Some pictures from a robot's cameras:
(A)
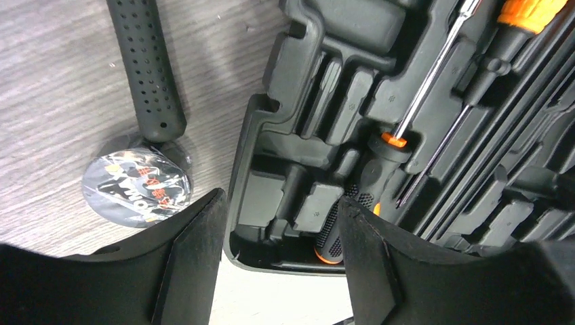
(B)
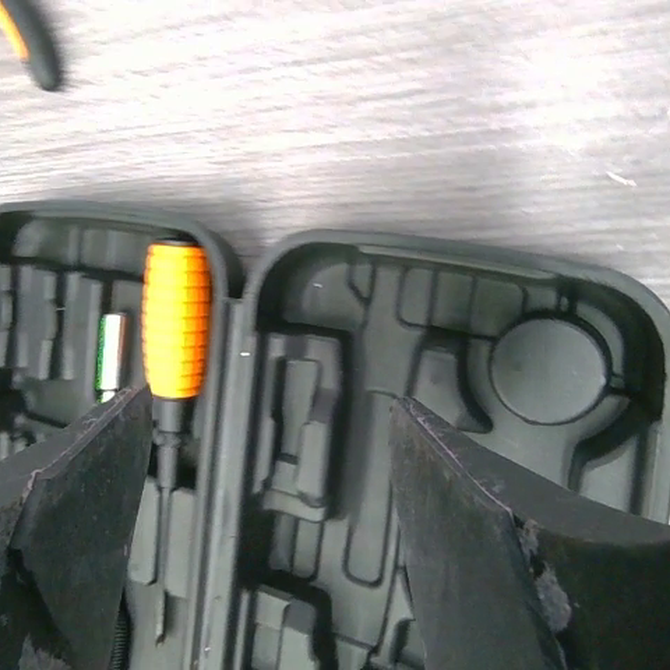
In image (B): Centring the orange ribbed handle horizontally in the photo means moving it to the right.
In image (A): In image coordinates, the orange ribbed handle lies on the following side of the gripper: right.
